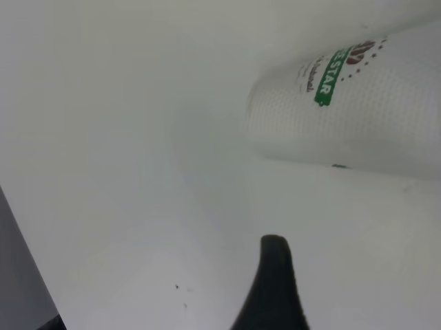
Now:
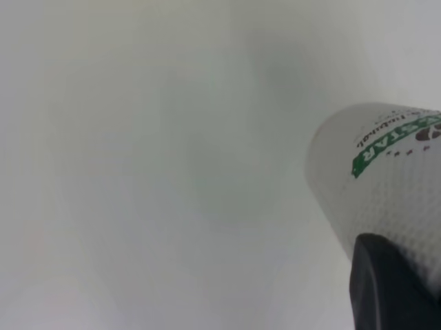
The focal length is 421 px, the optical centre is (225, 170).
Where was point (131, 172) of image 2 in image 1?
[145, 113]
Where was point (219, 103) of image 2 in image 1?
[208, 34]
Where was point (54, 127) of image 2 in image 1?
[83, 78]
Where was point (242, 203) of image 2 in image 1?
[241, 136]
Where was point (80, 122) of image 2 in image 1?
[100, 71]
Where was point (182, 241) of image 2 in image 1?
[194, 177]
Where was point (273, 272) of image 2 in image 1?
[277, 205]
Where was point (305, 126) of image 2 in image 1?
[293, 47]
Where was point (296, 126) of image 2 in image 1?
[284, 48]
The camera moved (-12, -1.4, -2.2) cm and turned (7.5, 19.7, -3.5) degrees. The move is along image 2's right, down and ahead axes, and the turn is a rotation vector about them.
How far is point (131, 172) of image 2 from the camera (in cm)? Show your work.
Match in image 1: (145, 113)
Lens distortion: small
Corrected for the turn = (145, 113) rotated by (-7.5, -19.7, 3.5) degrees = (-18, 155)
Shift in x = -18 - 131 = -149 px
Pixels from centre = -18 - 225 = -243 px
Depth = (focal length × move right - pixels from centre × move ahead) / shift = (421 × (-12) - (-243) × (-2.2)) / (-149) = (-5052 - 534.6) / (-149) = -5586.6 / (-149) = 37.5 cm
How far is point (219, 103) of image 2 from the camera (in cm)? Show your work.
Match in image 1: (208, 34)
Lens distortion: small
Corrected for the turn = (208, 34) rotated by (-7.5, -19.7, 3.5) degrees = (65, 80)
Shift in x = 65 - 219 = -154 px
Pixels from centre = 65 - 225 = -160 px
Depth = (focal length × move right - pixels from centre × move ahead) / shift = (421 × (-12) - (-160) × (-2.2)) / (-154) = (-5052 - 352) / (-154) = -5404 / (-154) = 35.1 cm
